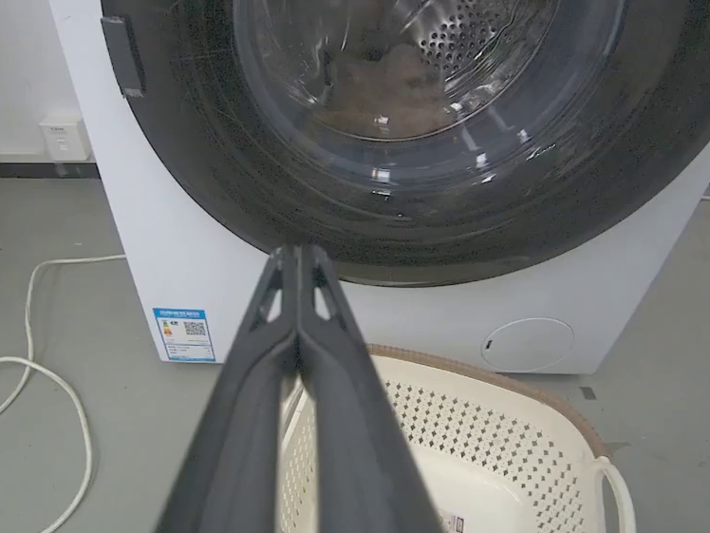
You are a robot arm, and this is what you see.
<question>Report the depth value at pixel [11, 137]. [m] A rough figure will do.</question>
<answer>1.01 meters</answer>
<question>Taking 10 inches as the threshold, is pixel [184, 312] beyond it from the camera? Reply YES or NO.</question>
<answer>YES</answer>
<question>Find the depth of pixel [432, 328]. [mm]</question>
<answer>619 millimeters</answer>
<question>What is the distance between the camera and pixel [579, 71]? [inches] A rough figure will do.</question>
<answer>16 inches</answer>
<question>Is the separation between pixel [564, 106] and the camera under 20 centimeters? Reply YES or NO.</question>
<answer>NO</answer>
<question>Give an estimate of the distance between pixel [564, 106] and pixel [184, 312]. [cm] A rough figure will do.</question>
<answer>48 centimeters</answer>
